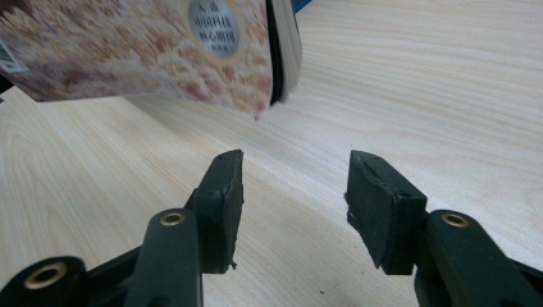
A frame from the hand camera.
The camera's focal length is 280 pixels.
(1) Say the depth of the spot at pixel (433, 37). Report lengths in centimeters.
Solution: The depth is 23.2cm.
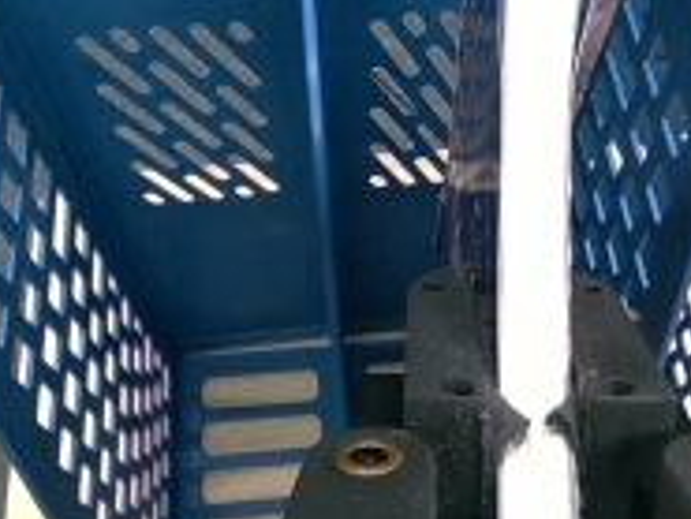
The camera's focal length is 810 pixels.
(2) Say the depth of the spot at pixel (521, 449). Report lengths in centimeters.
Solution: The depth is 7.8cm.
